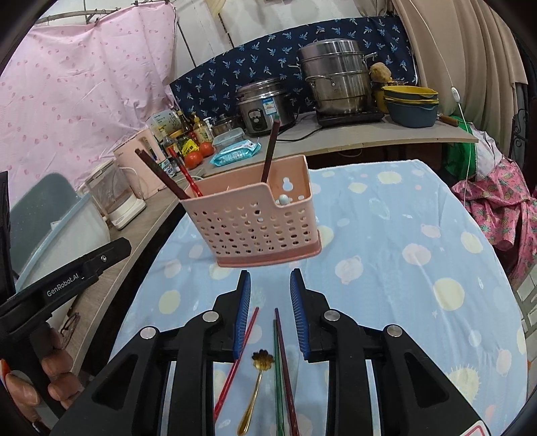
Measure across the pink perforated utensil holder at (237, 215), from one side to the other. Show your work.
Physical size ≈ 15.8 cm
Edges: (240, 168), (261, 265)
Size in pixels = √((261 − 240)² + (265 − 168)²) = 99 px
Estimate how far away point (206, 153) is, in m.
0.92
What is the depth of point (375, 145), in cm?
54.9
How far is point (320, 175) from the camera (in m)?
0.51
